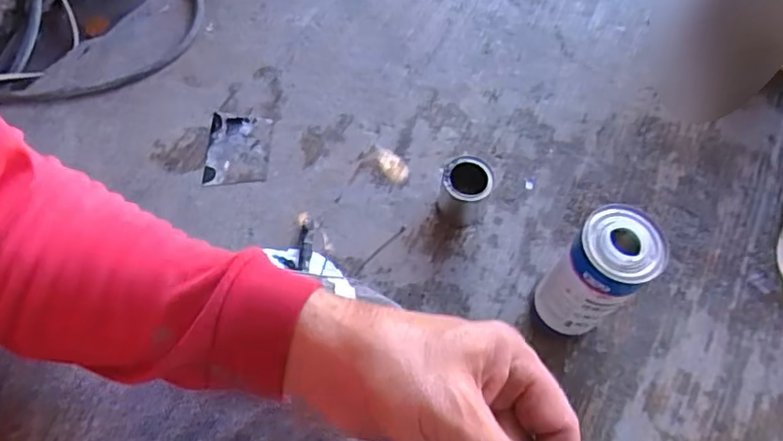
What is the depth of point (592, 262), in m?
0.621
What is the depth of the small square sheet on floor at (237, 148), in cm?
84.2
